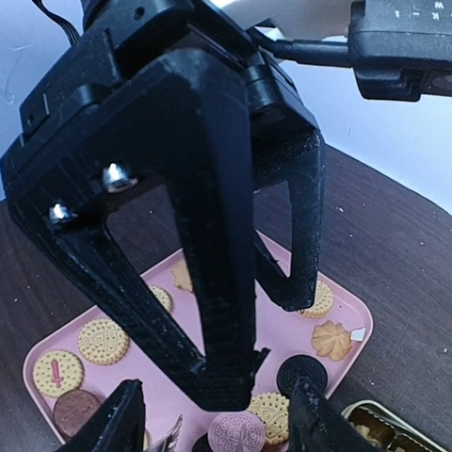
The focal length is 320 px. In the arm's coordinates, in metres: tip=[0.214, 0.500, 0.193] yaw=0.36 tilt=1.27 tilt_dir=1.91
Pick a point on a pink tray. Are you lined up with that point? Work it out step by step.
Pink tray: pixel (284, 331)
Going straight down, the gripper lands at: (216, 394)
Error right in the image ≈ 0.077 m
Error up in the image ≈ 0.122 m
Image right, in the arm's axes = (cos(yaw), sin(yaw)) = (cos(0.36), sin(0.36)) = (0.936, 0.352)
Image up, in the arm's axes = (-sin(yaw), cos(yaw)) = (-0.352, 0.936)
Move = error right × image right + error up × image up = 0.077 × (0.936, 0.352) + 0.122 × (-0.352, 0.936) = (0.029, 0.141) m
Target = tip + move = (0.214, 0.500) + (0.029, 0.141) = (0.243, 0.641) m
Distance to move = √(0.029² + 0.141²) = 0.144 m
Lined up (within 0.02 m)? 0.144 ≥ 0.02, so no
